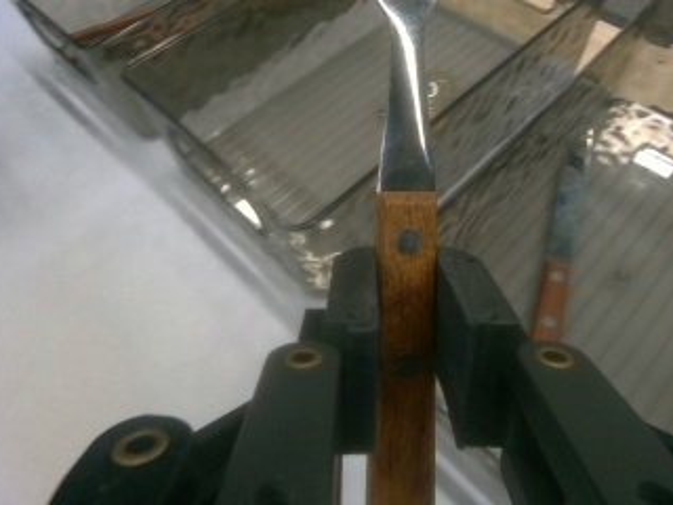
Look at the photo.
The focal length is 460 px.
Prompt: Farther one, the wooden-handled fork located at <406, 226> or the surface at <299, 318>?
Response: surface at <299, 318>

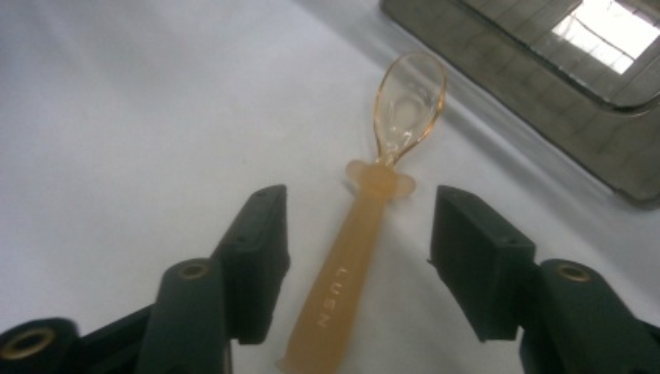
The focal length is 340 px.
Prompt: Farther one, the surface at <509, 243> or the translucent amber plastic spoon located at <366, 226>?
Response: translucent amber plastic spoon located at <366, 226>

